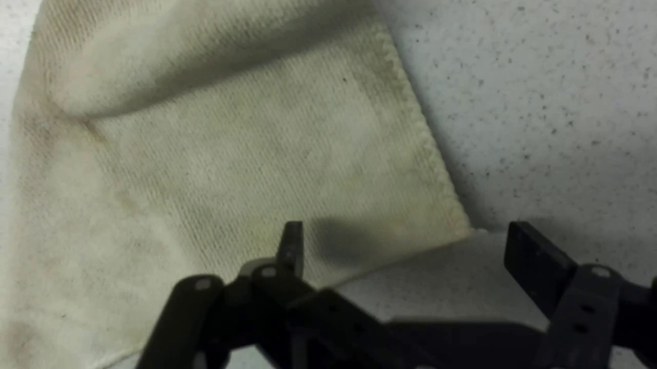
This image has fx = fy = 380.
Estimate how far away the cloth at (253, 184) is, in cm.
18.1
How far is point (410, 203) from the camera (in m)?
0.174
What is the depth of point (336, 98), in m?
0.166
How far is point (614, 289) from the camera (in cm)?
10.5
